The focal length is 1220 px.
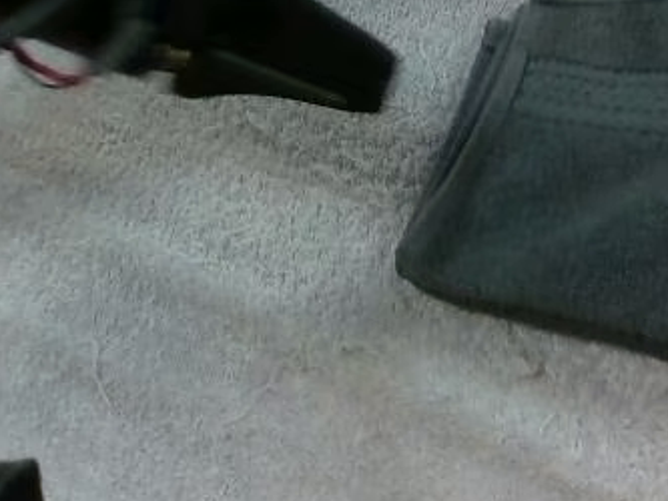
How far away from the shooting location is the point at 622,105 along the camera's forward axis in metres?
0.47

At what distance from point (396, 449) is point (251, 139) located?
168mm

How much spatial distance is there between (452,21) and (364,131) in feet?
0.21

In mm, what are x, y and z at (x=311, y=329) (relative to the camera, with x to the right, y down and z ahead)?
(-9, 32, 493)

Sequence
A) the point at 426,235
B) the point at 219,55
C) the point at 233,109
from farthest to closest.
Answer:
the point at 233,109 → the point at 426,235 → the point at 219,55

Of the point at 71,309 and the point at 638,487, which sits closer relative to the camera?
the point at 638,487

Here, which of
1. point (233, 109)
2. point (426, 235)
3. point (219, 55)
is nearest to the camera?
point (219, 55)

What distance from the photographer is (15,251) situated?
1.883 ft

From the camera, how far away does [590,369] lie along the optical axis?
0.44 metres

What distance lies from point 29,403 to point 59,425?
0.067 feet

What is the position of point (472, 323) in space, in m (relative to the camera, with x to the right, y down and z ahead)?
(0.053, 0.028, 0.466)

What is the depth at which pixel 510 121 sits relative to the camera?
478 mm

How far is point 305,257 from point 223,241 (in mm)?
42

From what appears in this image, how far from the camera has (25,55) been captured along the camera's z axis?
61.8 cm

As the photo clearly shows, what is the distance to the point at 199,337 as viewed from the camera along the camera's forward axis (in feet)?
1.68

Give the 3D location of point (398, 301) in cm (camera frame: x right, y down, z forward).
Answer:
(2.5, 2.0, 48.3)

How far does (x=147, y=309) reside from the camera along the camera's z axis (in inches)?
20.83

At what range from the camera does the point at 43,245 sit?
56.9 centimetres

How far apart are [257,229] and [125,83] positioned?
121 millimetres

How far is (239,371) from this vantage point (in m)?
0.50

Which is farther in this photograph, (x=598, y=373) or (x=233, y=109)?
(x=233, y=109)

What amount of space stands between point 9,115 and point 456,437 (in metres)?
0.30

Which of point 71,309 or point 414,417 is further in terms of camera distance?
point 71,309
